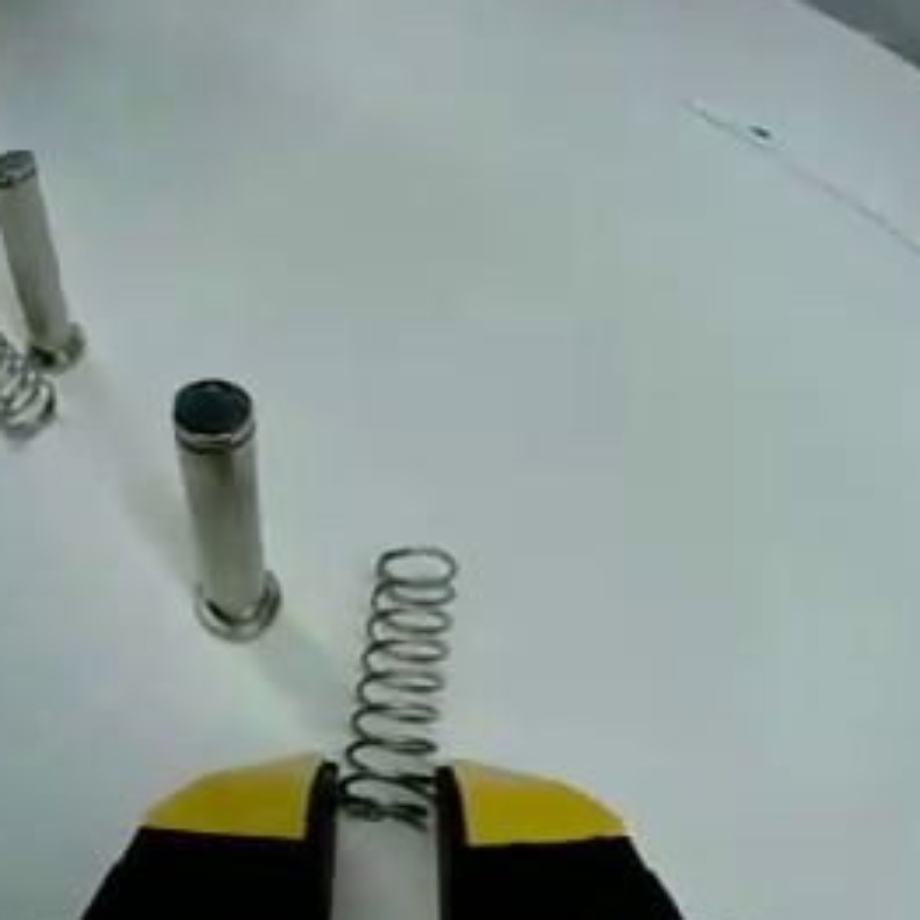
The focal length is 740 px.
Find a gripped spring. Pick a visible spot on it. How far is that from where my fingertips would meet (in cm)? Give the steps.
Where the fingertips would meet: at (392, 783), depth ≈ 12.5 cm
Gripped spring: at (407, 659), depth ≈ 14.0 cm
Forward = object depth - fingertip depth = 14.0 - 12.5 = 1.5 cm
Right of the fingertips ≈ 0.3 cm
Down from the fingertips ≈ -2.0 cm
Distance = √(forward² + right² + down²) = √(1.5² + 0.3² + (-2.0)²) = 2.5 cm
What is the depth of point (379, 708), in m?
0.133
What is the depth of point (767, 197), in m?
0.286
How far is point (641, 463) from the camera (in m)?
0.177
